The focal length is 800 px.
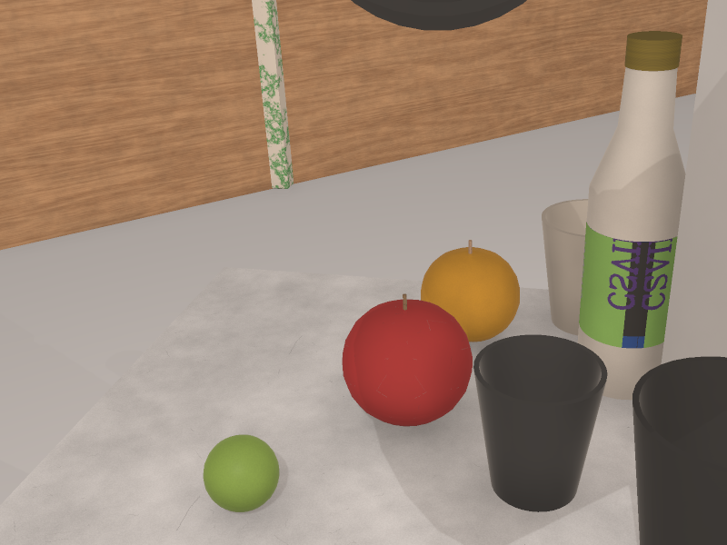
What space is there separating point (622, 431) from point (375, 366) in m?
0.163

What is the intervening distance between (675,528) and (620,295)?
0.185 m

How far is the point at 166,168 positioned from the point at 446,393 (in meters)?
2.412

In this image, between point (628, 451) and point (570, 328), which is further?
point (570, 328)

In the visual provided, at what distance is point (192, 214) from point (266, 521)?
241.0 cm

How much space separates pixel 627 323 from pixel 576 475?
117mm

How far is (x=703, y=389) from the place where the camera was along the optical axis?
393 millimetres

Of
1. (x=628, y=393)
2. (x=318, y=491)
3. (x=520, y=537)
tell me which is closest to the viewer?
(x=520, y=537)

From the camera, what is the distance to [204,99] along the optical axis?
2.726m

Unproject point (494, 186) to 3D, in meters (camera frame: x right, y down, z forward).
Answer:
(0.468, -0.306, 2.868)

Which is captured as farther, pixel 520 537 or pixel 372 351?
pixel 372 351

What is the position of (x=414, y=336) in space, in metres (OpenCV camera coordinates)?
(0.031, 0.039, 0.484)

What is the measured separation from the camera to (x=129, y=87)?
2592mm

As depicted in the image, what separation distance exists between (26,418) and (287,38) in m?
1.610

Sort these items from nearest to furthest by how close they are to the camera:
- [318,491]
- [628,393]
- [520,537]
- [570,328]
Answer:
[520,537] → [318,491] → [628,393] → [570,328]

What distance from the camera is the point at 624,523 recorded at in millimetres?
435

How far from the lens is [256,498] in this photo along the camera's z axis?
0.440 m

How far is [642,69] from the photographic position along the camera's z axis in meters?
0.458

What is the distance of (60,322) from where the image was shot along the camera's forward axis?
2.122 meters

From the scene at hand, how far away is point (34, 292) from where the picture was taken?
228.8 centimetres

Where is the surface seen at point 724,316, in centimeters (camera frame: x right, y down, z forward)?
(19.4, 2.4, 43.3)

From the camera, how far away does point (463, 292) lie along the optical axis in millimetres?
573
